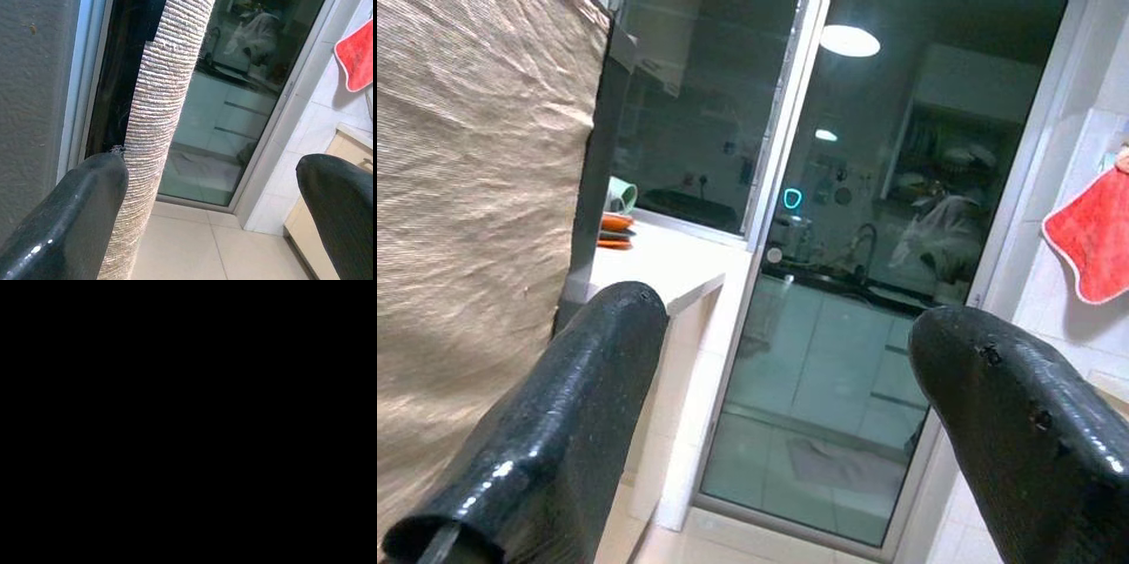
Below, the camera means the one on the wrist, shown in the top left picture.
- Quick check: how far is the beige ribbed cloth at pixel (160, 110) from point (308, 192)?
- 61 mm
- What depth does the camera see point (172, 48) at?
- 93 mm
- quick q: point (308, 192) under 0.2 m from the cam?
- Yep
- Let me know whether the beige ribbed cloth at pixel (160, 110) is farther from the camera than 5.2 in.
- Nope
